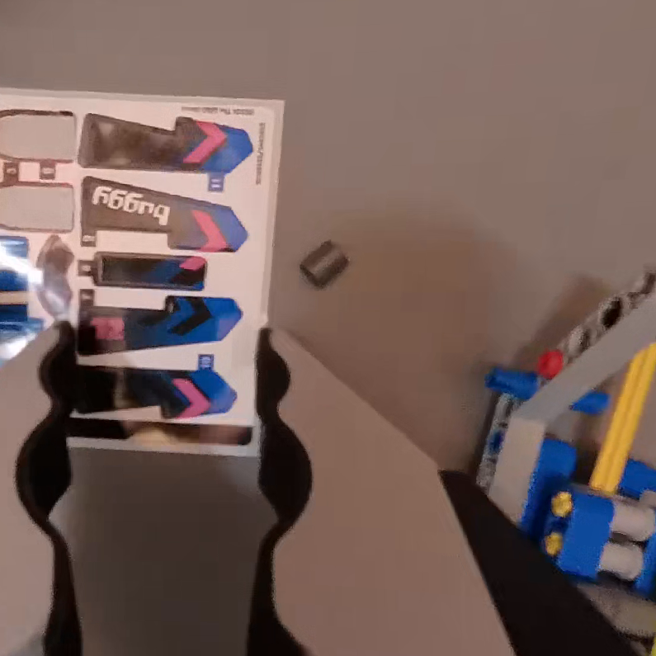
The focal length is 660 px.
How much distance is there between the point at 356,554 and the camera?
3.24 inches

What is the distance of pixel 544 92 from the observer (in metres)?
0.17

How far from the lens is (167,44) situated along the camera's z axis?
0.15 meters

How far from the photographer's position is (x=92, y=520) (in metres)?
0.15

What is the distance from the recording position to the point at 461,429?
16.6 centimetres

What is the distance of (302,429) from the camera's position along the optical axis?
10.3 cm
